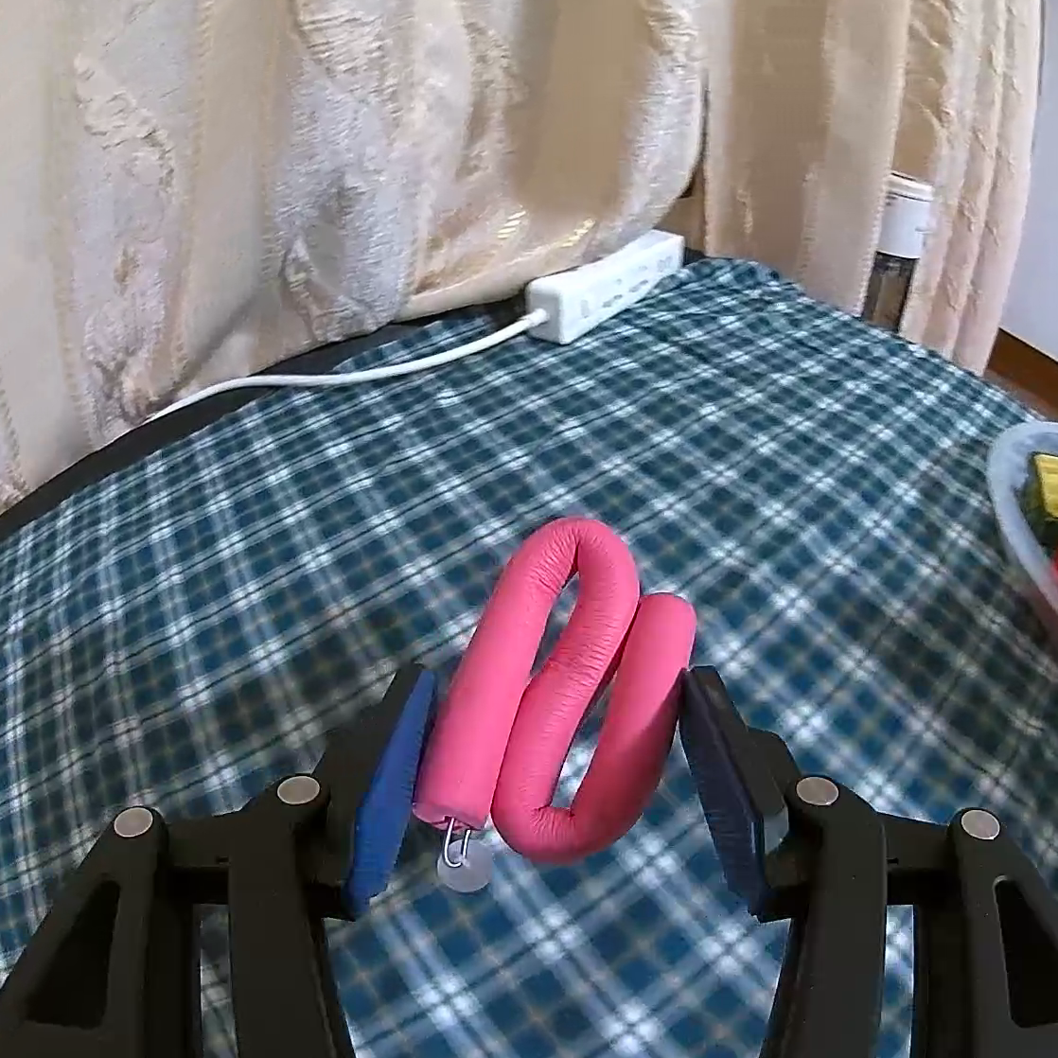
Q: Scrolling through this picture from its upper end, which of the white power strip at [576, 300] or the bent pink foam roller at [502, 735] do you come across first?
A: the white power strip
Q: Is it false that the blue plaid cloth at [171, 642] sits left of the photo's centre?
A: no
